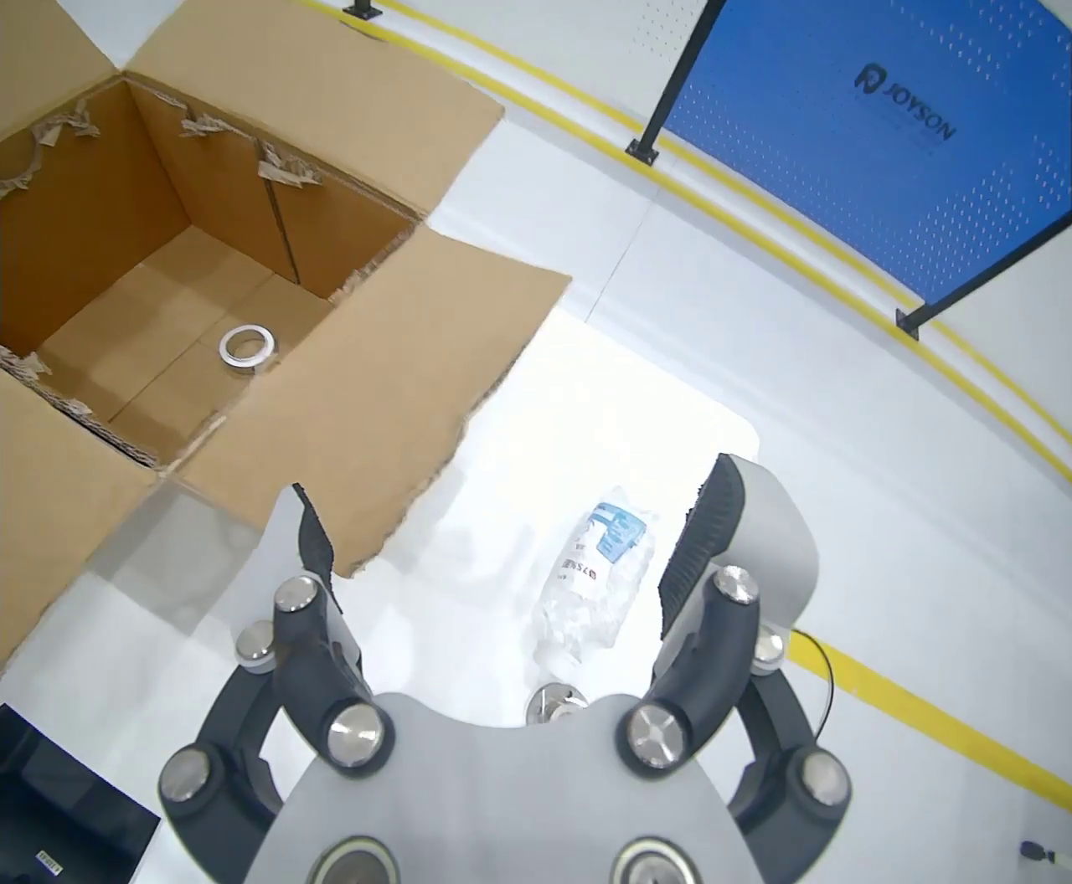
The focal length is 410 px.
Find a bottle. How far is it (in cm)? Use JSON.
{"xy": [600, 577], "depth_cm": 33.8}
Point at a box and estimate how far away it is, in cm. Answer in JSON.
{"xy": [467, 333], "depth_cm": 25.0}
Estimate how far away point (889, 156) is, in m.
1.466
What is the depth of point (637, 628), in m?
0.375
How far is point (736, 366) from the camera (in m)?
1.472
